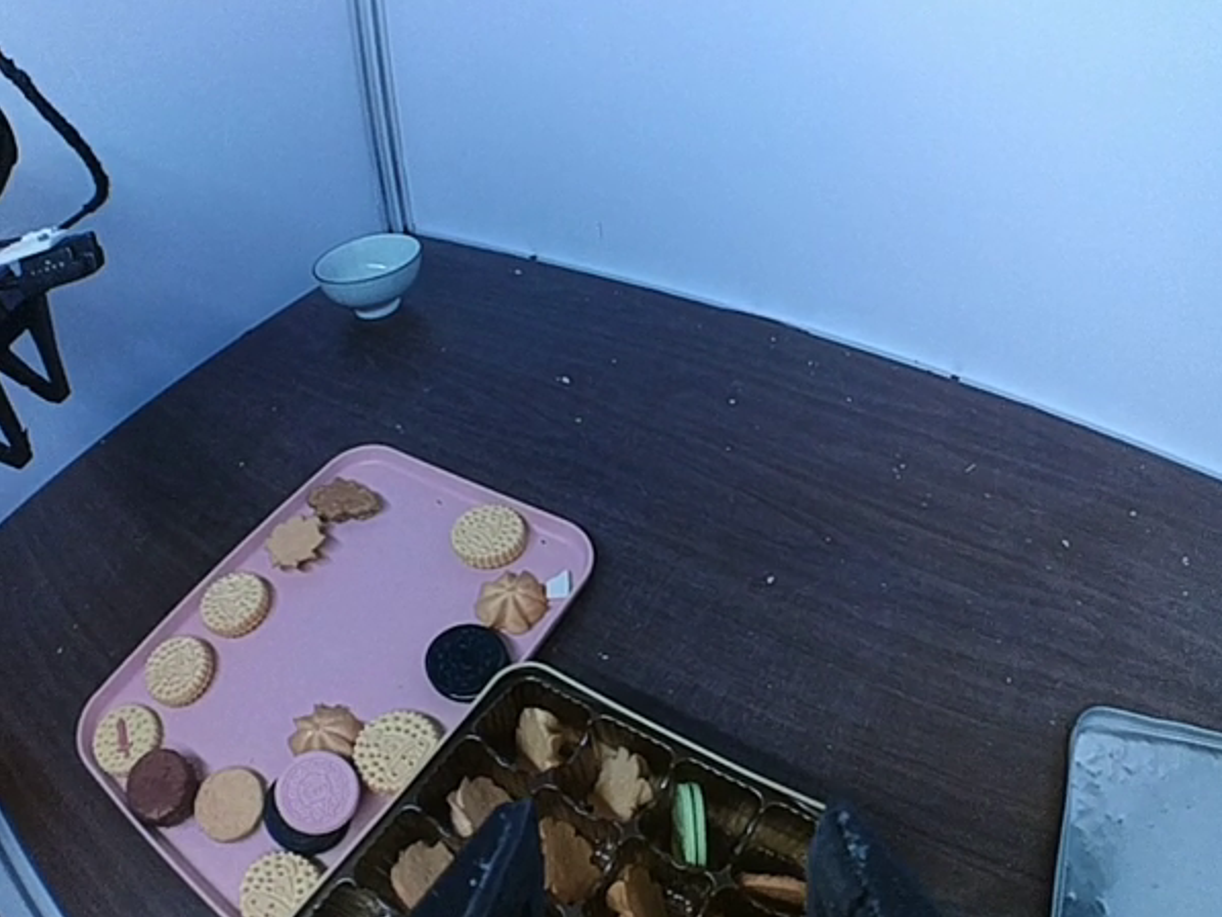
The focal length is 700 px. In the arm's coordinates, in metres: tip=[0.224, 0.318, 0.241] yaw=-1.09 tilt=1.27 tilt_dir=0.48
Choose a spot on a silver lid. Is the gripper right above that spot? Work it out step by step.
Silver lid: at (1184, 836)
Spot straight below the gripper: below the picture
Offset right in the picture ≈ 0.287 m
Offset up in the picture ≈ 0.036 m
Picture right, in the arm's axes = (cos(yaw), sin(yaw)) = (cos(-1.09), sin(-1.09)) = (0.462, -0.887)
Picture up, in the arm's axes = (-sin(yaw), cos(yaw)) = (0.887, 0.462)
Move = offset right × picture right + offset up × picture up = 0.287 × (0.462, -0.887) + 0.036 × (0.887, 0.462) = (0.165, -0.238) m
Target = tip + move = (0.224, 0.318) + (0.165, -0.238) = (0.389, 0.080) m
Length of the move = √(0.165² + (-0.238)²) = 0.290 m
Lined up (within 0.02 m)? 0.290 ≥ 0.02, so no
